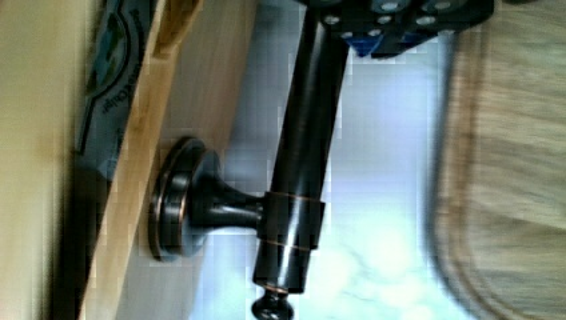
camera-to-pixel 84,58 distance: 13 cm
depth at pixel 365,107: 25 cm
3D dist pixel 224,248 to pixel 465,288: 13 cm
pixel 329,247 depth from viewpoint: 24 cm
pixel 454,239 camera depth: 23 cm
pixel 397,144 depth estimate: 25 cm
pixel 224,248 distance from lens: 24 cm
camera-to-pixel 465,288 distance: 22 cm
